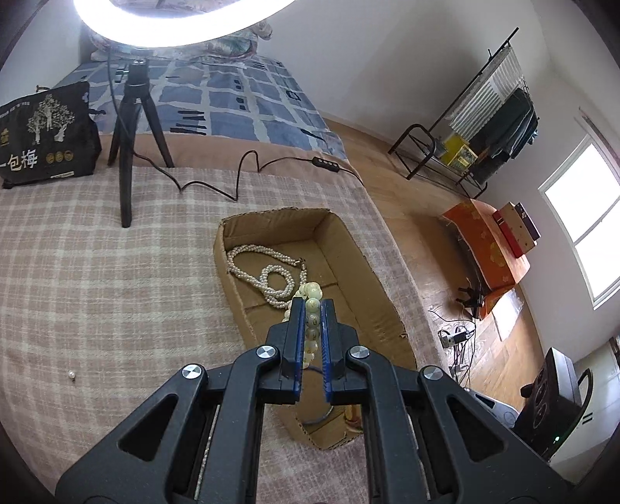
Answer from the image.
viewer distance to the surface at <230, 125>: 0.484 metres
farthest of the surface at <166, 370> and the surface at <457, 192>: the surface at <457, 192>
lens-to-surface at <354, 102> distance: 1.564 metres
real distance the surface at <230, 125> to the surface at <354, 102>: 1.438 metres
